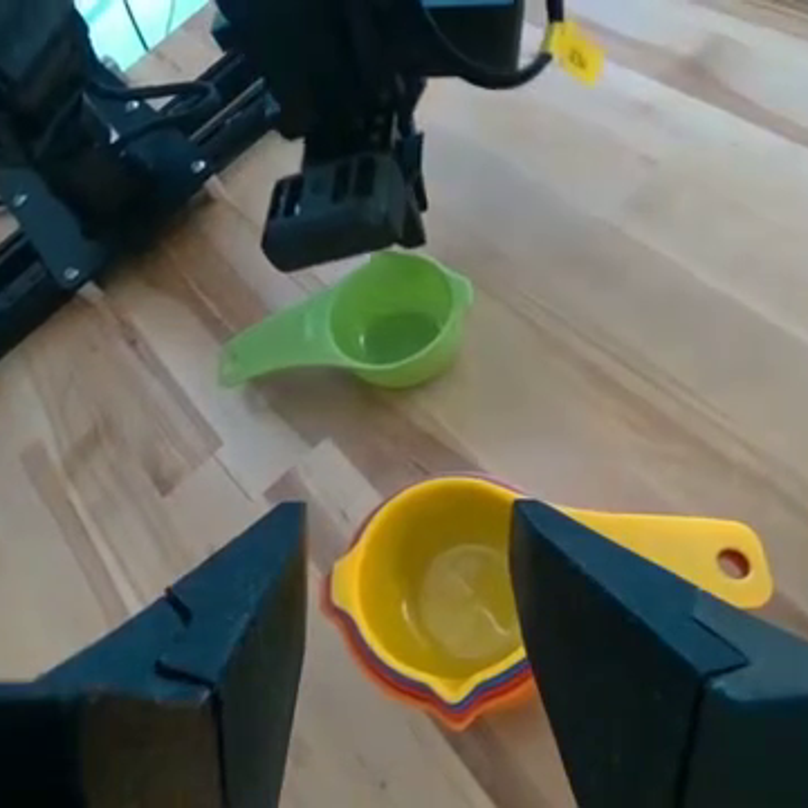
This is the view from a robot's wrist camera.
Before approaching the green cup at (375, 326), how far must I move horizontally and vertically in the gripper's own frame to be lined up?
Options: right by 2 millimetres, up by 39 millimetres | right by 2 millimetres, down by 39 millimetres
right by 2 millimetres, down by 39 millimetres
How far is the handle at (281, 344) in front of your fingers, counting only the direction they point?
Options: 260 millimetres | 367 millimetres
260 millimetres
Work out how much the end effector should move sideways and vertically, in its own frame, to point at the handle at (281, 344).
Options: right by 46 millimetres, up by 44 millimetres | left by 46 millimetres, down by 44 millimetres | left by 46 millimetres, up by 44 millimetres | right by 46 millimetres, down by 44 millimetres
left by 46 millimetres, down by 44 millimetres
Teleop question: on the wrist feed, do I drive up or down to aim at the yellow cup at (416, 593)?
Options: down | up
down
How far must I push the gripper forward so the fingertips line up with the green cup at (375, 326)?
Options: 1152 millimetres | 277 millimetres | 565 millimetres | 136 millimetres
277 millimetres
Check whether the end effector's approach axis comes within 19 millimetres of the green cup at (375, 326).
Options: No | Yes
No
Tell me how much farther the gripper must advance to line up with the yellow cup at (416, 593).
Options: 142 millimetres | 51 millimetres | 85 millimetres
142 millimetres
